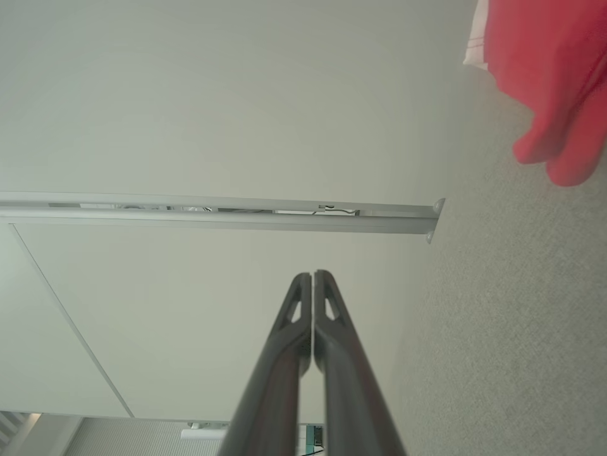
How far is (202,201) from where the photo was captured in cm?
72.0

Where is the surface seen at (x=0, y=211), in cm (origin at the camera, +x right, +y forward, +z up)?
(-73.5, 74.8, 4.1)

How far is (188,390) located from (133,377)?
0.651 feet

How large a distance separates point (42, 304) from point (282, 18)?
1022 mm

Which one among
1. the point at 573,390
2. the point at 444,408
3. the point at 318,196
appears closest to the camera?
the point at 573,390

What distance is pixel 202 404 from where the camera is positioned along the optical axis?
1.145 meters

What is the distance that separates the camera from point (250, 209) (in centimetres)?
73.1

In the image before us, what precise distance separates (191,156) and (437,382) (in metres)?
0.606

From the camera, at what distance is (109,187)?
719 mm

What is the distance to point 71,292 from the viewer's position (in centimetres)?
88.4

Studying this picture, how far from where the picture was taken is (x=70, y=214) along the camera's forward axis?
29.08 inches

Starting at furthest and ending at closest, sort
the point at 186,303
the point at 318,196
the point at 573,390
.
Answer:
the point at 186,303 → the point at 318,196 → the point at 573,390

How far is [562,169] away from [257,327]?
0.872 m

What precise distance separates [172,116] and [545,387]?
68.5 cm

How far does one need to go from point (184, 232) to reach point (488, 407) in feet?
2.286

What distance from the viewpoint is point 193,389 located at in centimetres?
109.8

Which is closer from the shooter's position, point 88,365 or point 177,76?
point 177,76

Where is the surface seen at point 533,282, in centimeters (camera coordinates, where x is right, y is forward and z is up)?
(14.3, 18.7, -3.4)

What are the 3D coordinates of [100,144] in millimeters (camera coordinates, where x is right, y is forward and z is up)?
(-425, 668, 175)

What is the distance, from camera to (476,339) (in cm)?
24.7

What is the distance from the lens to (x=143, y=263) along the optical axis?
814mm

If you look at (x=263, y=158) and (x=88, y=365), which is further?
(x=88, y=365)

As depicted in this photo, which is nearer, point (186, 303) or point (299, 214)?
point (299, 214)
